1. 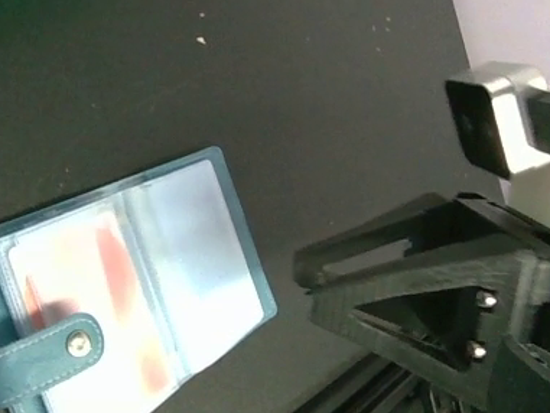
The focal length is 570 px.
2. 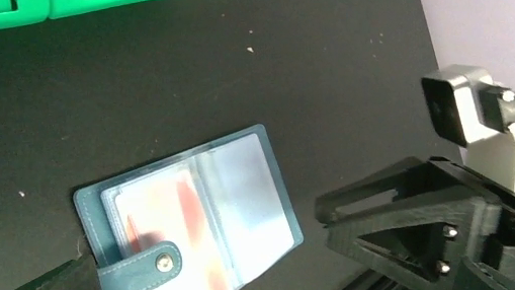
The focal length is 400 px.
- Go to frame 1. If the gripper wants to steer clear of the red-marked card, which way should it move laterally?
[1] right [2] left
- [1]
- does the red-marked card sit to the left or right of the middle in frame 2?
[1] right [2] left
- [2]
